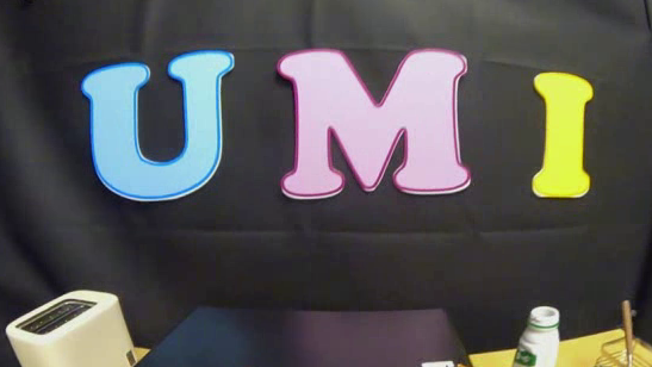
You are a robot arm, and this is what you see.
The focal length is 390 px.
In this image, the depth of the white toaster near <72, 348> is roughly 42.5 cm.
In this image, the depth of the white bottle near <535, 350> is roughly 38.1 cm.
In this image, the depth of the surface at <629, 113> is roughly 73.7 cm.
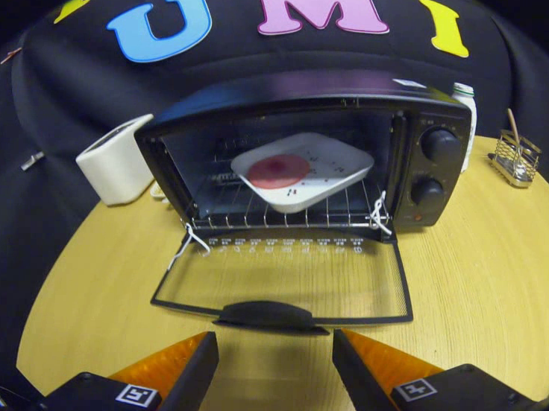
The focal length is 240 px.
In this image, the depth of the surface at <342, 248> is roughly 25.8 cm.
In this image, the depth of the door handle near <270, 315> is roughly 20.4 cm.
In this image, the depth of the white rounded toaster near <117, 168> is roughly 39.9 cm.
